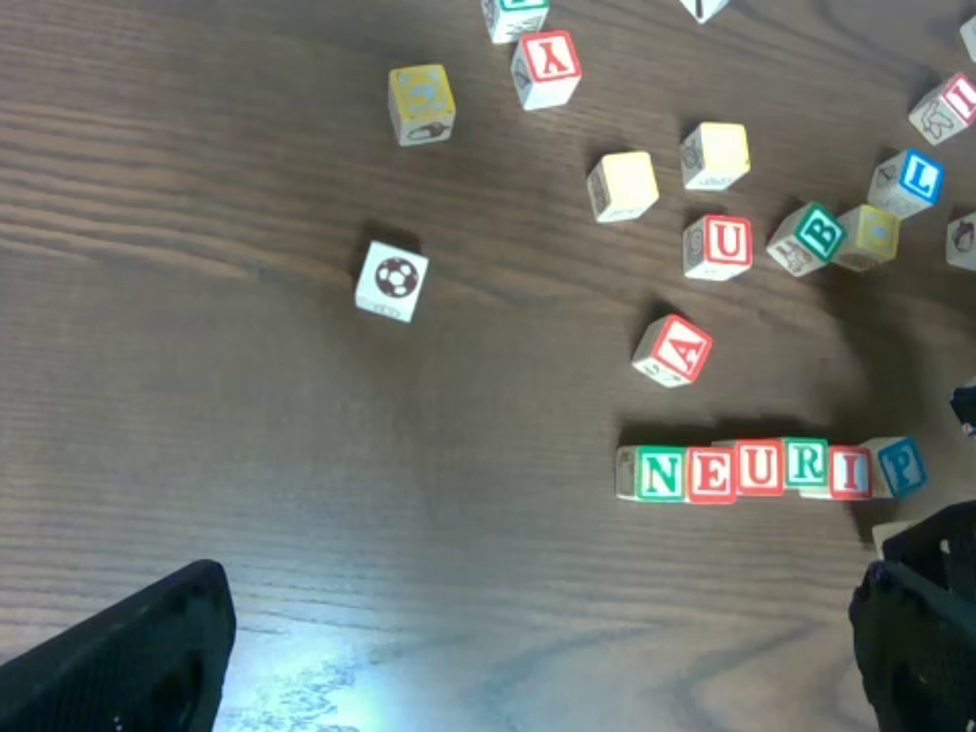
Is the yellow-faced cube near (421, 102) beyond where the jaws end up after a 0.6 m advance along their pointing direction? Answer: nope
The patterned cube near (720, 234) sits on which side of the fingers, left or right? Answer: right
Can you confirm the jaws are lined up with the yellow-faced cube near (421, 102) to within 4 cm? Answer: nope
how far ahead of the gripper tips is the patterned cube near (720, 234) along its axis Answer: about 0.312 m
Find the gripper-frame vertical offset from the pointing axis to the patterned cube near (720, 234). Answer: down by 0.028 m
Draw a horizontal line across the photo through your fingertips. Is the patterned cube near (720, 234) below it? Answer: nope
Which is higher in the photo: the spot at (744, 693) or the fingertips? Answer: the fingertips
